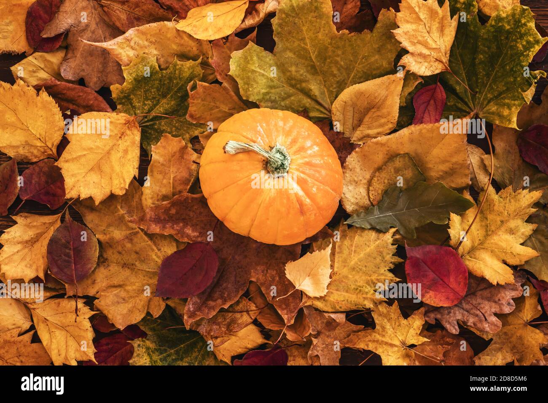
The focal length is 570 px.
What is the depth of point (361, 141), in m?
0.530
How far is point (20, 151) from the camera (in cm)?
52.4
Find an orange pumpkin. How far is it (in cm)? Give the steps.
Location: (270, 176)
Endpoints: (208, 141), (334, 211)
Size in pixels = sqrt((334 - 208)^2 + (211 - 141)^2) = 144 px
Physical size ≈ 12.3 cm
Distance = focal length * physical size / size in pixels = 570 * 12.3 / 144 = 48.7 cm
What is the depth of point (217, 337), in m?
0.527
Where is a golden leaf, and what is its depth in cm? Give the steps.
Location: (422, 151)
Endpoints: (343, 177), (466, 145)
Size in pixels = sqrt((466 - 343)^2 + (177 - 145)^2) = 127 px
Physical size ≈ 11.5 cm
Distance = focal length * physical size / size in pixels = 570 * 11.5 / 127 = 51.6 cm
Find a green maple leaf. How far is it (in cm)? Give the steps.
Location: (159, 98)
Endpoints: (139, 57), (185, 140)
Size in pixels = sqrt((185 - 139)^2 + (140 - 57)^2) = 95 px
Physical size ≈ 8.7 cm
Distance = focal length * physical size / size in pixels = 570 * 8.7 / 95 = 52.2 cm
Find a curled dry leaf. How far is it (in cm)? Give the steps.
Location: (479, 305)
Endpoints: (431, 323), (522, 289)
Size in pixels = sqrt((522 - 431)^2 + (323 - 289)^2) = 97 px
Physical size ≈ 9.0 cm
Distance = focal length * physical size / size in pixels = 570 * 9.0 / 97 = 52.9 cm
